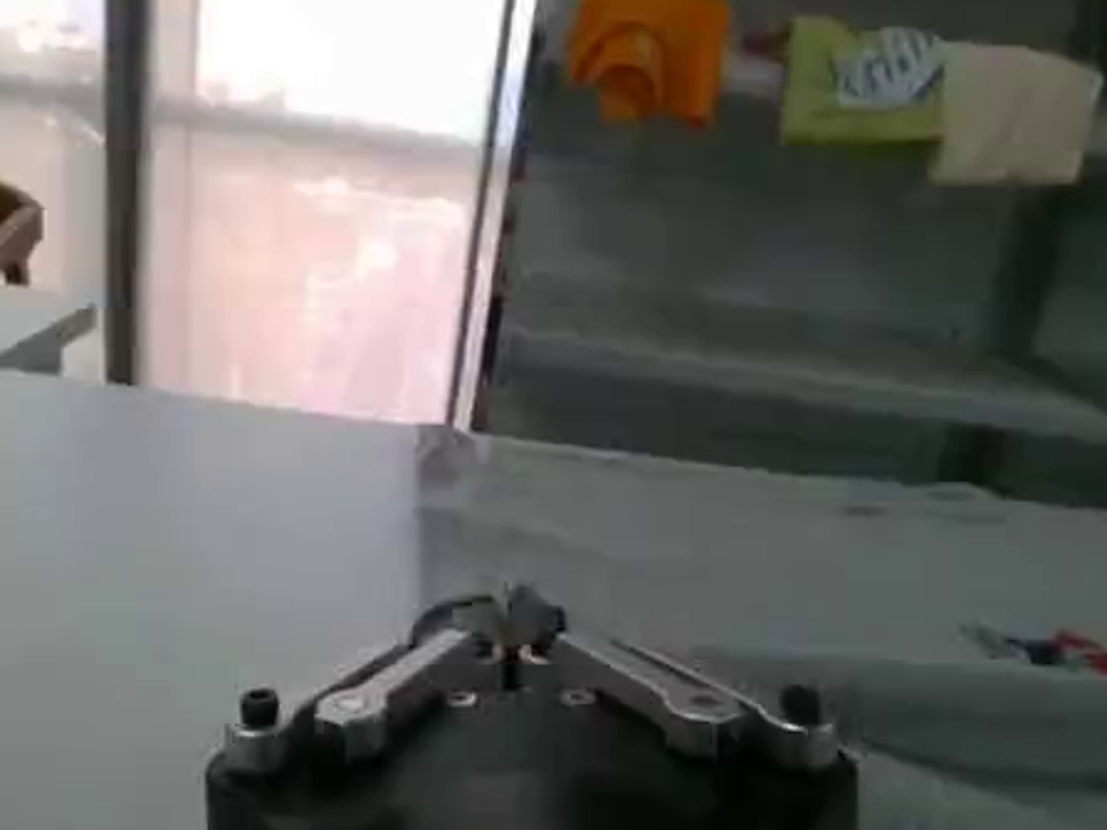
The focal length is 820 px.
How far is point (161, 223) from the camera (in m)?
1.60
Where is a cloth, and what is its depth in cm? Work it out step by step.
Position in the image: (653, 28)
Edge pixels: (569, 45), (722, 56)
Apparent size = sqrt((722 - 569)^2 + (56 - 45)^2) = 153 px
Actual size: about 17.7 cm
Depth = focal length * actual size / apparent size = 820 * 17.7 / 153 = 94.9 cm
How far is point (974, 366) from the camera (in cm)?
125.5
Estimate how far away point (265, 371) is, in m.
1.69
